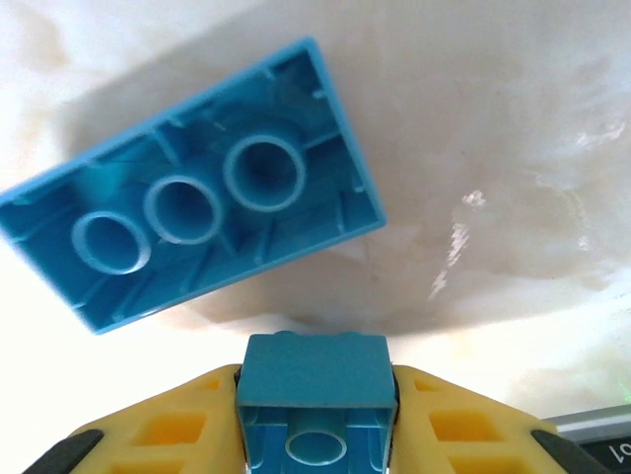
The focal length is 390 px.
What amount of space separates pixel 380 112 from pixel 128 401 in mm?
116

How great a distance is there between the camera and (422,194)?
3.45 inches

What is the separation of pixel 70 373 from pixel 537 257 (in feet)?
0.45

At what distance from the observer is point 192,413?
7.0 cm

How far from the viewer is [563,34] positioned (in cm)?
7.2

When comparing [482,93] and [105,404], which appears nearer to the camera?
[482,93]

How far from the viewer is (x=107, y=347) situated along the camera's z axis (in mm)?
112

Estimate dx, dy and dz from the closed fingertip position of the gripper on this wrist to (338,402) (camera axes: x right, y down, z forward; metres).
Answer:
(0.004, -0.003, -0.017)

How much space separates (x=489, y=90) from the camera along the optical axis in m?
0.08

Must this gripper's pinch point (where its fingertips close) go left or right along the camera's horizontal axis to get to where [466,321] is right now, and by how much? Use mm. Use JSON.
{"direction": "right", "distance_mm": 40}

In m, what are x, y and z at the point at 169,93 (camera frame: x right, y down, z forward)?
(-0.030, -0.030, 0.079)

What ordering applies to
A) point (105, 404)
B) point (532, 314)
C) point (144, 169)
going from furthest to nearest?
point (105, 404), point (532, 314), point (144, 169)

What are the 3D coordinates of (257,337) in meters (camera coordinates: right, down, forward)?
(-0.014, 0.023, 0.091)

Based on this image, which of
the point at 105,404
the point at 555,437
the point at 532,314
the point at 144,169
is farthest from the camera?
the point at 105,404

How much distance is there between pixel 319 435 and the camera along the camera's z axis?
87 mm

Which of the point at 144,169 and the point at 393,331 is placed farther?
the point at 393,331

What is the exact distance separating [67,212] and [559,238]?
11.0 centimetres

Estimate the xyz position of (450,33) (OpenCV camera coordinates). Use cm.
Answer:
(2.5, -3.9, 7.2)

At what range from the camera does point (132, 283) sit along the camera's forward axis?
8.6 centimetres

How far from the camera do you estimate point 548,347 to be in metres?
0.11

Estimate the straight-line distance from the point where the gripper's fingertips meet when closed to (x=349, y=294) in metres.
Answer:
0.02

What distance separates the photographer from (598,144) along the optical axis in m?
0.08

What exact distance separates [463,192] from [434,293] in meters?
0.03

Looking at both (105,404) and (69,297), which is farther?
(105,404)

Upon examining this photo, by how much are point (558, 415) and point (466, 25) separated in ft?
0.39

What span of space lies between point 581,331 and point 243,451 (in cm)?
9.4

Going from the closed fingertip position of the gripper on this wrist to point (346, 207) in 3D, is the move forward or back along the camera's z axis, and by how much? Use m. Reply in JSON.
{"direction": "back", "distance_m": 0.022}
